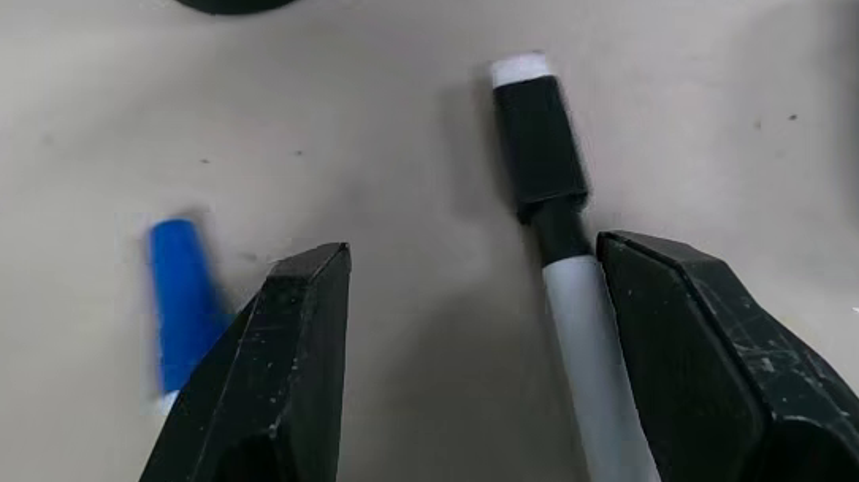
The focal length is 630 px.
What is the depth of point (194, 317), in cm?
11.9
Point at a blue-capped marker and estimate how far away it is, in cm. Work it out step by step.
Pixel: (179, 298)
Edge pixels: (157, 317), (223, 313)
Size in the image = sqrt((223 - 157)^2 + (317 - 313)^2) = 66 px
Physical size ≈ 1.3 cm
Distance = focal length * physical size / size in the image = 630 * 1.3 / 66 = 12.4 cm
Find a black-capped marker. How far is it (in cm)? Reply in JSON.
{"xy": [555, 219], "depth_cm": 11.2}
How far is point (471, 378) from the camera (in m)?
0.11
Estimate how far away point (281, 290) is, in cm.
7.7
